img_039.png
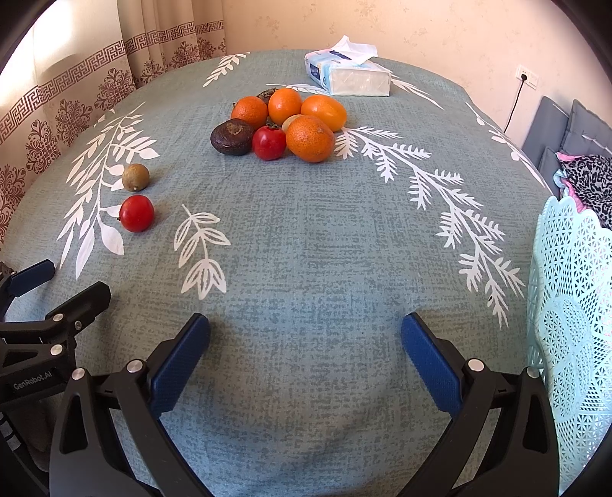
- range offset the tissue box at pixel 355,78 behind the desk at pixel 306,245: 108 millimeters.
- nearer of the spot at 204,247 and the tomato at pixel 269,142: The spot at 204,247.
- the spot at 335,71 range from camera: 232 millimeters.
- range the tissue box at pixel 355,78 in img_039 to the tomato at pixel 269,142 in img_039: 186 millimeters.
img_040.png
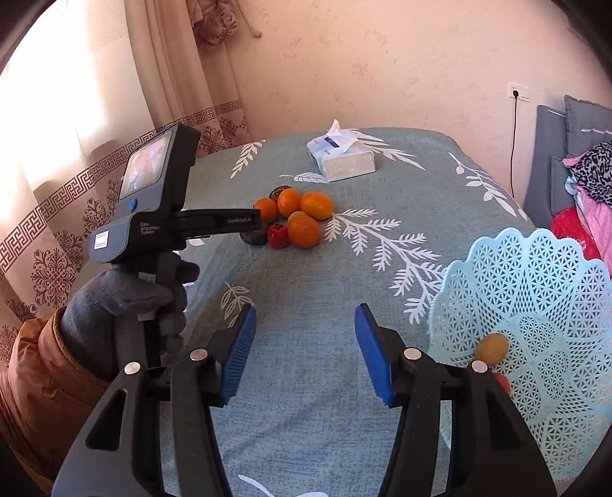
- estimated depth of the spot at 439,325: 132 millimeters.
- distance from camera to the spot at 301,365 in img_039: 98 millimeters.
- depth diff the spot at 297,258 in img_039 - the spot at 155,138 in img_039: -89 millimeters.
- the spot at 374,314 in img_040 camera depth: 194 millimeters.
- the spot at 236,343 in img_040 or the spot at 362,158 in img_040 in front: The spot at 236,343 in img_040.
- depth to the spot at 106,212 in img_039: 156 millimeters.
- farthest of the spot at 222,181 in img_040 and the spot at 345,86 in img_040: The spot at 345,86 in img_040.
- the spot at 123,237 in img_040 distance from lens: 111 millimeters.
